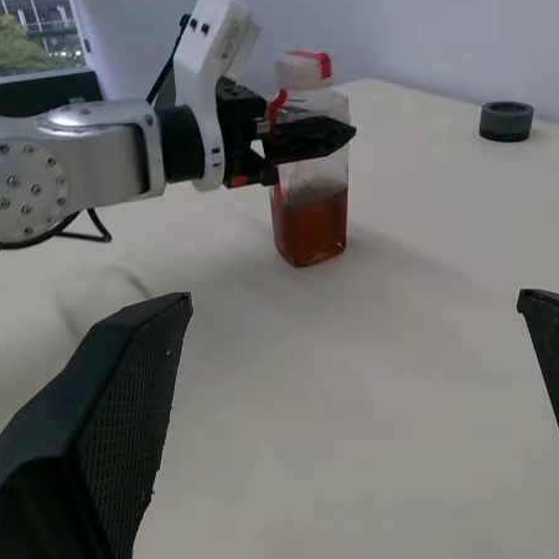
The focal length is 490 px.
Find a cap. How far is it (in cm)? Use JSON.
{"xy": [304, 70], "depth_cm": 31.7}
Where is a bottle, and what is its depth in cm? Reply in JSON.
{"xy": [309, 193], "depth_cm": 37.0}
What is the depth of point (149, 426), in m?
0.08
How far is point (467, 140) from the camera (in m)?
0.63
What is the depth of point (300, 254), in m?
0.39
